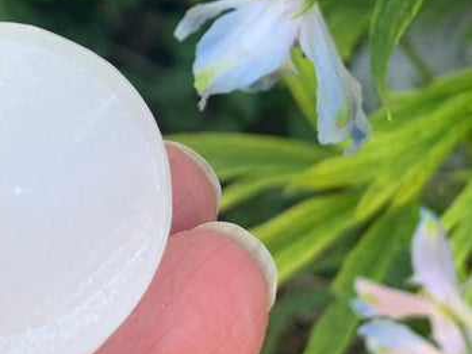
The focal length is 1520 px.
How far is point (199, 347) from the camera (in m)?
0.221
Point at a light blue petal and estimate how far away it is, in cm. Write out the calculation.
Position in the image: (333, 85)
Opposite edges: (309, 10), (353, 152)
Apparent span = √((353 - 309)² + (152 - 10)²) = 149 px
Real span ≈ 1.9 cm
Distance from the camera = focal length × real span / apparent span = 1520 × 1.9 / 149 = 19.4 cm
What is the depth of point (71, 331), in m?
0.209
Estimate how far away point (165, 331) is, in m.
0.223
